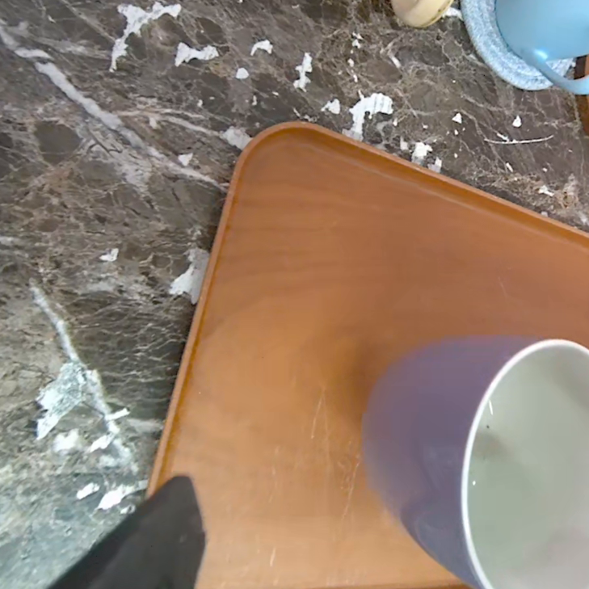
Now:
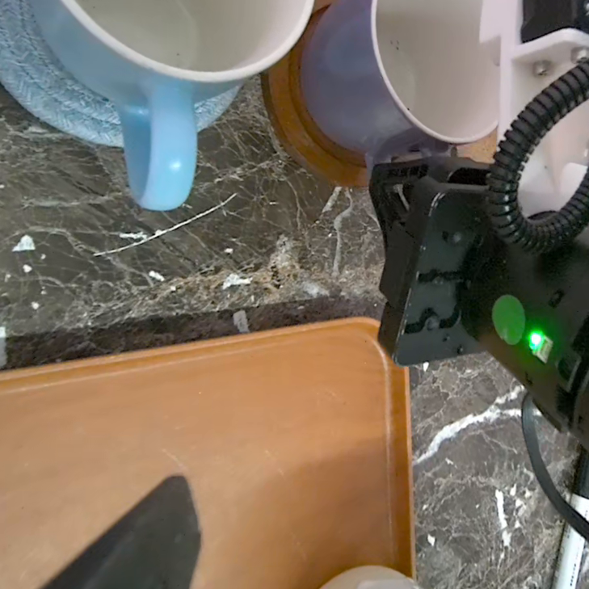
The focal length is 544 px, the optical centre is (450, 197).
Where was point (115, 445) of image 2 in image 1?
[478, 260]
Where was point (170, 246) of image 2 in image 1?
[518, 152]
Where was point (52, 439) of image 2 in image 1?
[452, 237]
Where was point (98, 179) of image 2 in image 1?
[493, 96]
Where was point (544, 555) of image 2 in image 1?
out of view
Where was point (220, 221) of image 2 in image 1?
[543, 149]
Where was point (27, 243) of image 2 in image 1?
[458, 118]
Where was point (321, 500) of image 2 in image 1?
hidden
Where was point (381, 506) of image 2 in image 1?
out of view
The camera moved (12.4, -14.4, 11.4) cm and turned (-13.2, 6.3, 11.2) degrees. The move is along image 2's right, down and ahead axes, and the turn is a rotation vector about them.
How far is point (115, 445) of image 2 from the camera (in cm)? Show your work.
Same point in image 1: (478, 260)
Lens distortion: small, but non-square pixels can throw off triangulation
Depth by eye: about 23.6 cm
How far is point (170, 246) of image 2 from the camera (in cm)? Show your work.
Same point in image 1: (518, 152)
Lens distortion: small
With the camera's turn undone = (518, 152) rotated by (13.2, -6.3, -11.2) degrees = (437, 15)
Disparity in x = 437 - 170 = 267 px
Pixels from centre = 437 - 450 = -13 px
Depth = (focal length * move right - pixels from centre * move ahead) / disparity = (544 * 12.4 - (-13) * 11.4) / 267 = (6745.6 - (-148.2)) / 267 = 6893.8 / 267 = 25.8 cm
